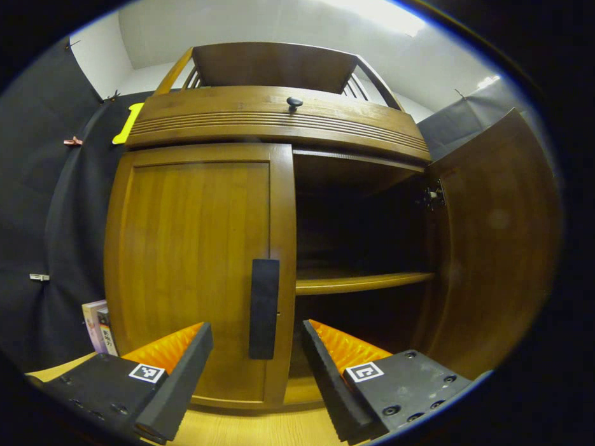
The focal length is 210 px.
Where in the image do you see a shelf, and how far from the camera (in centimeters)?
(359,282), 28.4 centimeters

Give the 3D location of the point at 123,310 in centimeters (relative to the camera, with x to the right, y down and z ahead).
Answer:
(-24.2, 14.8, 18.6)

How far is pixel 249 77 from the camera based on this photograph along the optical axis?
587 millimetres

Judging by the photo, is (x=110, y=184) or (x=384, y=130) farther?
(x=110, y=184)

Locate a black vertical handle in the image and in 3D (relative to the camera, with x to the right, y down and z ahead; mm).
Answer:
(264,309), at (-32, 107, 202)

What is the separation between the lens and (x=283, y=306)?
0.779 feet

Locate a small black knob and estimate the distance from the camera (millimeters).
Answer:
[294,102], 275 millimeters

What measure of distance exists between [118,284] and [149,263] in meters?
0.07

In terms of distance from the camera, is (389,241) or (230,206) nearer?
(230,206)

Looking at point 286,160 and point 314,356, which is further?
point 286,160

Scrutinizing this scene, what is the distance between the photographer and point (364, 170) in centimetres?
36.3

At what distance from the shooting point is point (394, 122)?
0.33 meters

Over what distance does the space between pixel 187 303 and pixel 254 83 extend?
859 mm

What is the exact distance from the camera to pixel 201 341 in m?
0.11

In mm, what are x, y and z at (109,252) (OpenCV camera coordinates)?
(-261, 49, 193)

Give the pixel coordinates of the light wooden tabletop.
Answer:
(244,434)

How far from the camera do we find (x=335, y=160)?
321mm

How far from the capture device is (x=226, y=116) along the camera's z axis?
268 mm

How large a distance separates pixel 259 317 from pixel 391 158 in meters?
0.35

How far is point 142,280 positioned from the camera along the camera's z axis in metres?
0.21

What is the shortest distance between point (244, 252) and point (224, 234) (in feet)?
0.12

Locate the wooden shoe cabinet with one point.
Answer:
(270,123)
